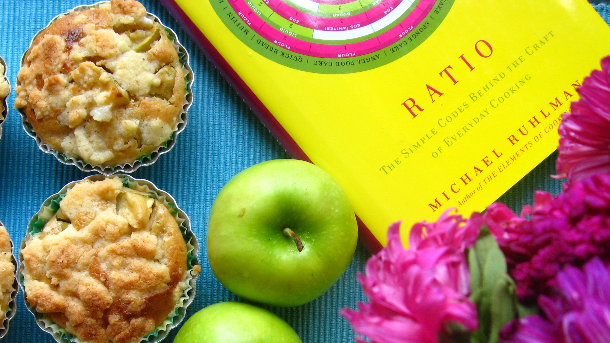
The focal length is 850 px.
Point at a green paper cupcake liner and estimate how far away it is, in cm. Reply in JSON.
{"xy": [186, 280], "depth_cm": 41.9}
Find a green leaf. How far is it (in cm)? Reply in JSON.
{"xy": [489, 290], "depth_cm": 27.5}
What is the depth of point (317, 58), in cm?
42.4
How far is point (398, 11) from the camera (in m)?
0.42
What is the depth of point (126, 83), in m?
0.41
